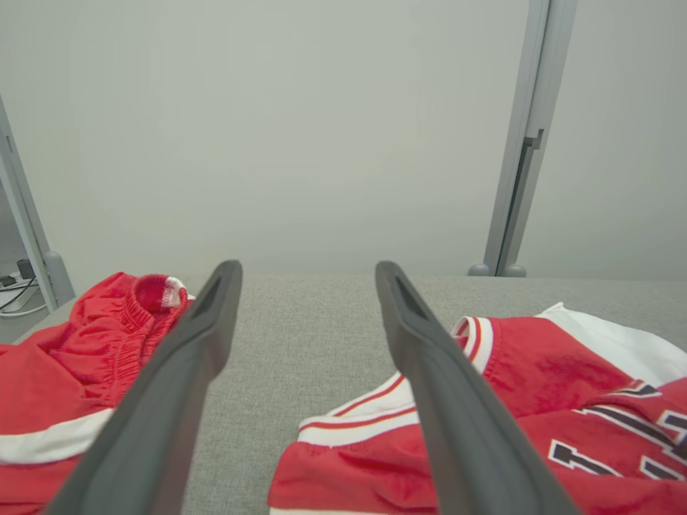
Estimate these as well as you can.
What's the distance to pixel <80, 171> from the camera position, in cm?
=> 69 cm.
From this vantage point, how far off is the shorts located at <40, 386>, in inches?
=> 8 in.
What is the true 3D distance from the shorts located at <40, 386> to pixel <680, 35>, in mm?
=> 905 mm.
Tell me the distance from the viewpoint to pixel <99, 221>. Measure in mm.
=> 742 mm.
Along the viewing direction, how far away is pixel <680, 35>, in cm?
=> 54 cm.
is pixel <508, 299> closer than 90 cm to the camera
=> Yes.
